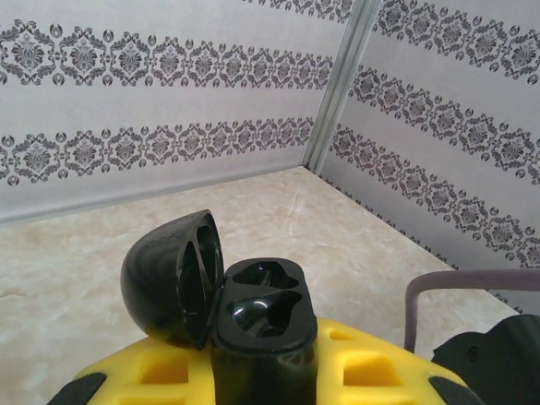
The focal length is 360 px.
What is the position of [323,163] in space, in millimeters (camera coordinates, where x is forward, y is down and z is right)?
(876, -93, 128)

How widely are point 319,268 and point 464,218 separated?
1.047 ft

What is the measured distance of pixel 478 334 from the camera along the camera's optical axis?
0.503ft

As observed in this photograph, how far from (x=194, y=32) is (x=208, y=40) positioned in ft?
0.089

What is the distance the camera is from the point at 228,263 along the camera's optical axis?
1.633ft

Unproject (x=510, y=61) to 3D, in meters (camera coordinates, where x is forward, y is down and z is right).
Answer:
(0.572, -0.222, 0.379)

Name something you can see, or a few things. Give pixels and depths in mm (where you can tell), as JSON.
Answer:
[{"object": "glossy black plastic charging case", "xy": [257, 326], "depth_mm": 78}, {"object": "purple cable", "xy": [474, 279]}]

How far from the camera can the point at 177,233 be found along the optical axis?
73 mm

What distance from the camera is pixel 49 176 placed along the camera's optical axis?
0.491 meters

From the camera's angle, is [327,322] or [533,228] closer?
[327,322]

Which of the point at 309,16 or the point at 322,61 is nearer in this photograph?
the point at 309,16

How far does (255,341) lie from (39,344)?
1.198ft

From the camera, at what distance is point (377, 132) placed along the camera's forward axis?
0.763m

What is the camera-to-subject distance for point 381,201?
785 mm

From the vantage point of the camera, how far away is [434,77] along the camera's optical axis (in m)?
0.659

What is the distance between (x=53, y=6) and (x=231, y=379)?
0.478 meters

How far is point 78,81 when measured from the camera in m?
0.455

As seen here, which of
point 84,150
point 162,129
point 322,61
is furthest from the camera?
point 322,61
